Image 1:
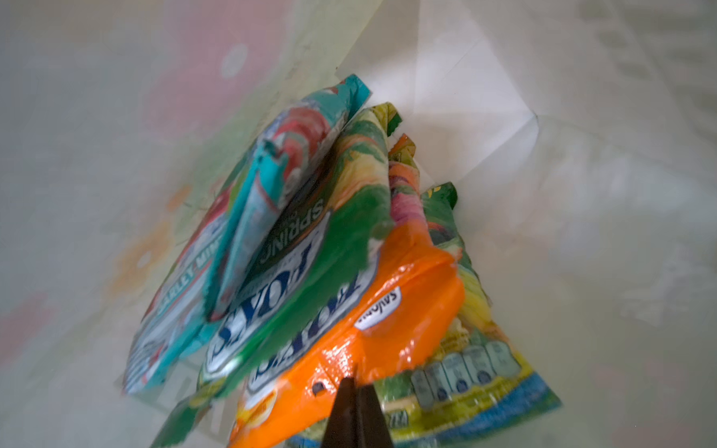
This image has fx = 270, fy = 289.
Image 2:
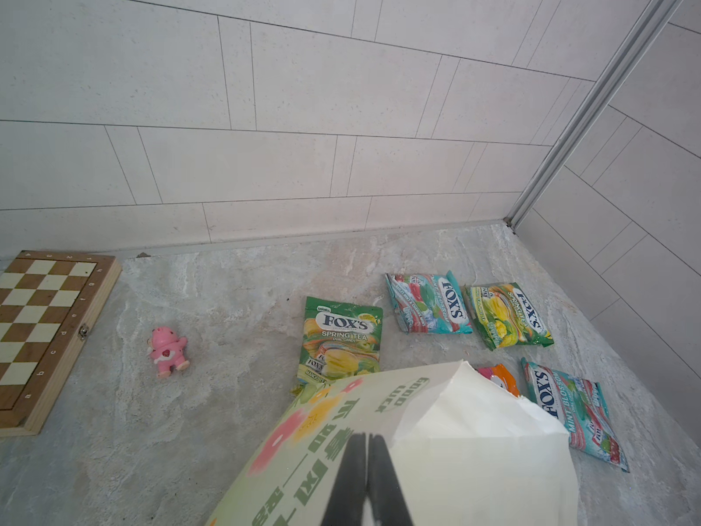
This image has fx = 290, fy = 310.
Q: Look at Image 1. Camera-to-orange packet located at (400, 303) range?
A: 8.4 cm from the camera.
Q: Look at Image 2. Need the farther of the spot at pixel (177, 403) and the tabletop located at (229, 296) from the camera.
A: The tabletop located at (229, 296) is the more distant one.
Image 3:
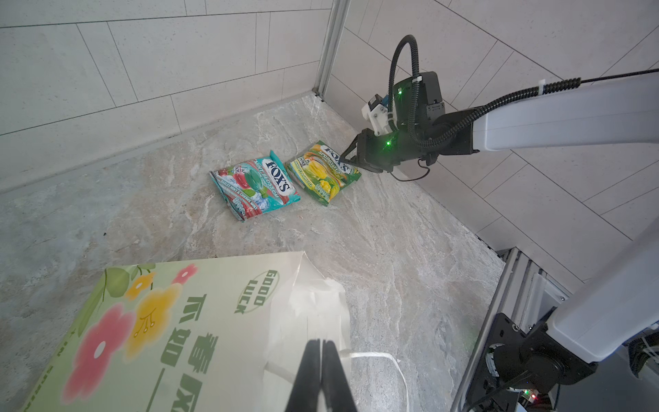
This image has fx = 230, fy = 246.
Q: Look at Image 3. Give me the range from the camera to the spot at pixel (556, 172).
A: Somewhere near 49.2 cm.
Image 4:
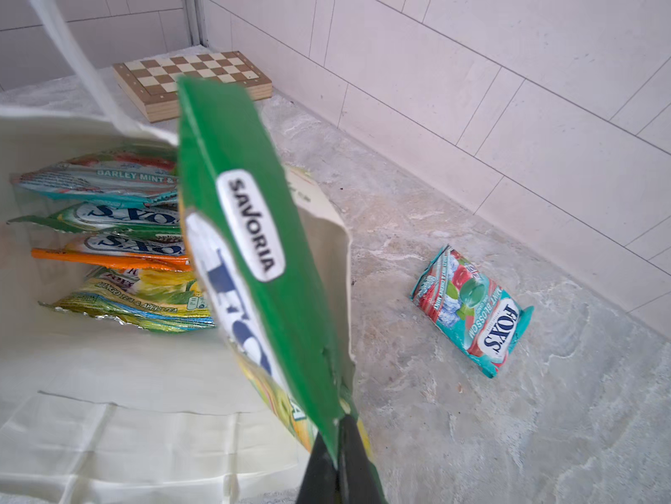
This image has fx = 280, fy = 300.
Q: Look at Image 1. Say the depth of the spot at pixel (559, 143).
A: Maybe 16.3 cm.
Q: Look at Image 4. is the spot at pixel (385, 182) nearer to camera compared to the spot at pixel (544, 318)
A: no
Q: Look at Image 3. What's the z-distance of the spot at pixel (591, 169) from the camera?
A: 45.7 cm or so.
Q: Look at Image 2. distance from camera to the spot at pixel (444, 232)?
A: 73.2 cm or so.
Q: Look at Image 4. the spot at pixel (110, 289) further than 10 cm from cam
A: yes
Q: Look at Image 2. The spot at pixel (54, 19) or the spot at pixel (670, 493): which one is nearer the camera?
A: The spot at pixel (54, 19) is in front.
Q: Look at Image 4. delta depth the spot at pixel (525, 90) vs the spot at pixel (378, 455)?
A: Just about 16.6 cm.
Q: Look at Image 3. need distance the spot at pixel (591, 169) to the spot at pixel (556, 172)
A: About 4.8 cm apart.
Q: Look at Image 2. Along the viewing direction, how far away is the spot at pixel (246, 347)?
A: It's about 45.3 cm away.
